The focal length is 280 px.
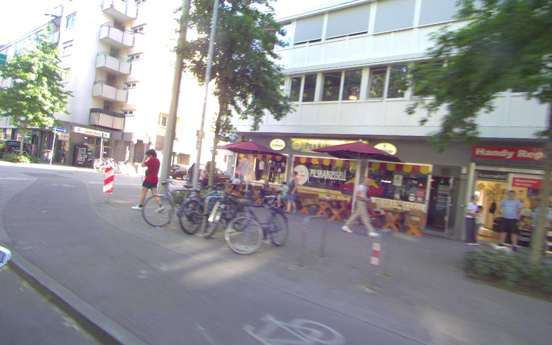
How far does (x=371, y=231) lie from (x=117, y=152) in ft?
92.7

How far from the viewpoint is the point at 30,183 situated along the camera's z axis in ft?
35.1

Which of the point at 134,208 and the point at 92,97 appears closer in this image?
the point at 134,208

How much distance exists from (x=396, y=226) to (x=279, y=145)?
7085mm

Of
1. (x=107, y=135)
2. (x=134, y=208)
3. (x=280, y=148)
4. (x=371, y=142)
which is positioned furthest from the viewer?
(x=107, y=135)

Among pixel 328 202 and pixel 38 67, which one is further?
pixel 38 67

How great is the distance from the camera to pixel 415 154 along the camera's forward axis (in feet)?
37.4

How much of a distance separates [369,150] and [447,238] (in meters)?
4.43

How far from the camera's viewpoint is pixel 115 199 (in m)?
9.53

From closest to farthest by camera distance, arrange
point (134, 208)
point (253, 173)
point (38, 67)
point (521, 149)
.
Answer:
1. point (134, 208)
2. point (521, 149)
3. point (253, 173)
4. point (38, 67)

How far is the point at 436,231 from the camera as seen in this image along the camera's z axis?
35.6ft

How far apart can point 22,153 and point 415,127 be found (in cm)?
2790

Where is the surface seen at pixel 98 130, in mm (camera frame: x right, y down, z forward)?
(-16881, -4470, 26725)

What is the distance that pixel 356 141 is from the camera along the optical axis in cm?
1265

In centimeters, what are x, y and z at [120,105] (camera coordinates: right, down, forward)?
(-1604, -737, 2905)

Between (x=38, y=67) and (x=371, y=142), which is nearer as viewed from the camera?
(x=371, y=142)

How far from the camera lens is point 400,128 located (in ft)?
35.3

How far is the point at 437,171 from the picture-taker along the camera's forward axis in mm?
10983

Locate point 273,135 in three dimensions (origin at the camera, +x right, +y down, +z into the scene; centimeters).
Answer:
(-20, -229, 1524)

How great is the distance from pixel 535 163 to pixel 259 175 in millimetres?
13293

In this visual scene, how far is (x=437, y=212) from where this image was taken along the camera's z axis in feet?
40.4

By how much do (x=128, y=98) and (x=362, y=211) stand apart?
27735 mm

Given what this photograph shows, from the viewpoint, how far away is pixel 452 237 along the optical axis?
10569 millimetres
